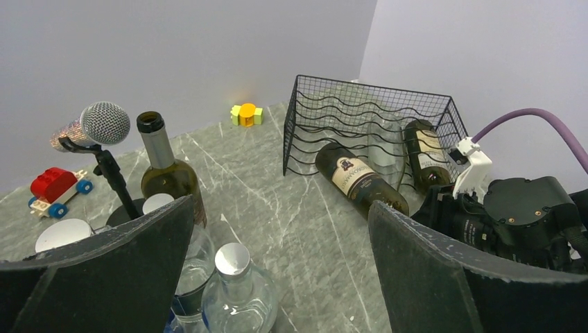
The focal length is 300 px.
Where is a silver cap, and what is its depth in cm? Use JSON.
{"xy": [231, 258], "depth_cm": 28.0}
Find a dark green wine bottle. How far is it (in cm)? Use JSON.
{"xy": [170, 178], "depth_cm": 38.7}
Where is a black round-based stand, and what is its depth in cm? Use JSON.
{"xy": [121, 214], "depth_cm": 56.1}
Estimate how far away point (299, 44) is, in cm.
80.2
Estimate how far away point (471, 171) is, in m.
0.390
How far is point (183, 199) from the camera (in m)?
0.138
